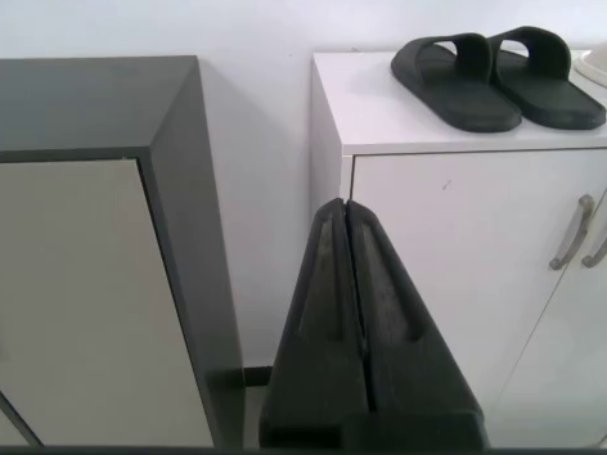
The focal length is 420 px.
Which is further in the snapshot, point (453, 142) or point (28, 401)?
point (28, 401)

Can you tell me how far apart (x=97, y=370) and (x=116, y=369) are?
2.2cm

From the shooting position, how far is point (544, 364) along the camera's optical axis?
54.0 cm

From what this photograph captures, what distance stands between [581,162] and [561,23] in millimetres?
301

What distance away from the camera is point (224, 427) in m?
0.644

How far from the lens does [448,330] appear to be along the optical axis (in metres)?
0.483

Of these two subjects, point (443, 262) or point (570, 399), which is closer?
point (443, 262)

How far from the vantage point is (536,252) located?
39.7 centimetres

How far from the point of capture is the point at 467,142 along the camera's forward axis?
1.089ft

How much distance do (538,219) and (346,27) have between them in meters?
0.317

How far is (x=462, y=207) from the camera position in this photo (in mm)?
361

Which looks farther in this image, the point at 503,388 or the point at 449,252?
the point at 503,388

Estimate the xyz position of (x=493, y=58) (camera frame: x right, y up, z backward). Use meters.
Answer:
(0.186, 0.165, -0.408)

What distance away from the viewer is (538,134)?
335 millimetres

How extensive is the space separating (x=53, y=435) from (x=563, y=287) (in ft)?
2.203

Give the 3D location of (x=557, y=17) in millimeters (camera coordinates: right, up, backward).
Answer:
(319, 264, -521)

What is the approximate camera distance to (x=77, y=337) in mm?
440

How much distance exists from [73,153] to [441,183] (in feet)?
0.927

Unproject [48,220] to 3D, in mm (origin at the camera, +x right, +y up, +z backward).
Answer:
(-204, 6, -339)

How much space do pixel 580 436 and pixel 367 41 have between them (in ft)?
2.493

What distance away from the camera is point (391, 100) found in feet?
1.302
